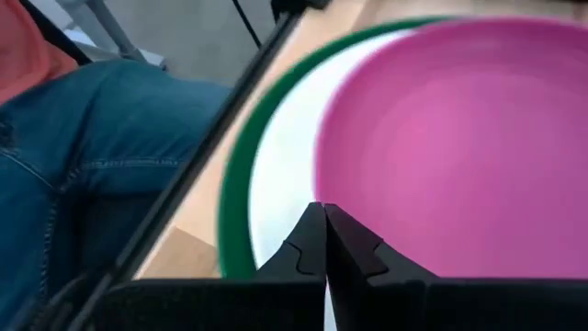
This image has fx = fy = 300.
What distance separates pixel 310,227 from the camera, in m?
0.083 meters.

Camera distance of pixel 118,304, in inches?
1.4 inches.

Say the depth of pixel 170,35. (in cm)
147.9 centimeters.

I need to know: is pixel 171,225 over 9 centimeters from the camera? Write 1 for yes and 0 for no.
1

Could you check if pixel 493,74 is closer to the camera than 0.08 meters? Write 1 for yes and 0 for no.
0

